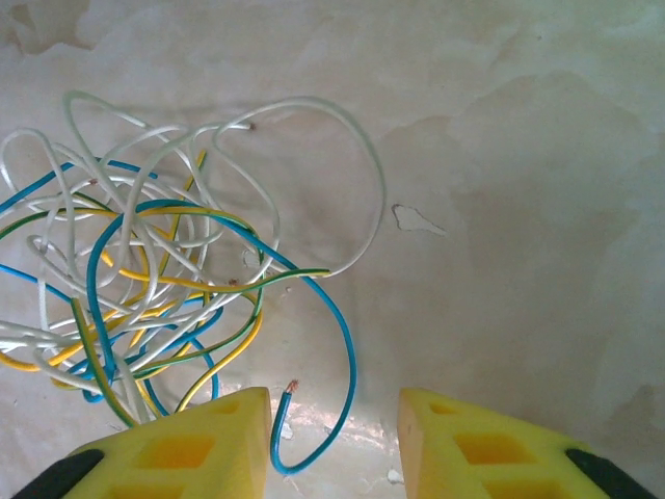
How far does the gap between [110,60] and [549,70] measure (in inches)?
5.82

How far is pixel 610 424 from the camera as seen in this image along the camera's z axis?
105 mm

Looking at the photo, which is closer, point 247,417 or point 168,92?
point 247,417

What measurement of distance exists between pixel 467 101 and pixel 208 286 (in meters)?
0.09

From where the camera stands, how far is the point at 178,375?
0.470ft

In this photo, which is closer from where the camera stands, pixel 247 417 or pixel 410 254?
pixel 247 417

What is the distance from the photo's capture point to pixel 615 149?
4.10 inches

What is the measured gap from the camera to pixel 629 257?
0.340 ft

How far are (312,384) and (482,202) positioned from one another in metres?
0.07

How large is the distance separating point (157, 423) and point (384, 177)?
8.6cm

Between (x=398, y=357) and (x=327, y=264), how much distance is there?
0.04 meters

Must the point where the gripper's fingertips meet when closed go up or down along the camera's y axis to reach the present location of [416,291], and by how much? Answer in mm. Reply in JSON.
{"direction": "up", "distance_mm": 24}

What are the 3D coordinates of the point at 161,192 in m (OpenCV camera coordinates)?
(-0.060, -0.021, 0.143)

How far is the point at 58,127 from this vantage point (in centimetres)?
15.7

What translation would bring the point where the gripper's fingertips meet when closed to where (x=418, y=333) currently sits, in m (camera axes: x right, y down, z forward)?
(0.024, -0.012, 0.026)

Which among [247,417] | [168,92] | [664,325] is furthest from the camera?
[168,92]

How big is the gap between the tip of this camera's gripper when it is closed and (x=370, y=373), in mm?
32

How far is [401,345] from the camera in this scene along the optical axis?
0.396 ft

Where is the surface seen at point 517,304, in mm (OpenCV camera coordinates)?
(51, 14, 111)

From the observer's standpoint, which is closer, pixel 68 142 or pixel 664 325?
pixel 664 325

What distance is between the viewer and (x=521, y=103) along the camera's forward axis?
0.11 meters

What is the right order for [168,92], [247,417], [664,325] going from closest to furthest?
1. [247,417]
2. [664,325]
3. [168,92]

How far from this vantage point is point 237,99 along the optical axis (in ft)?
0.44

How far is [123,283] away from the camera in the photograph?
0.15 metres

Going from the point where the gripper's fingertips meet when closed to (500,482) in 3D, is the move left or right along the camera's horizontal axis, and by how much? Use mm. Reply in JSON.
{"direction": "right", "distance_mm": 23}

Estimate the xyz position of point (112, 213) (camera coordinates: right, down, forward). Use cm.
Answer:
(-7.8, -1.4, 14.4)
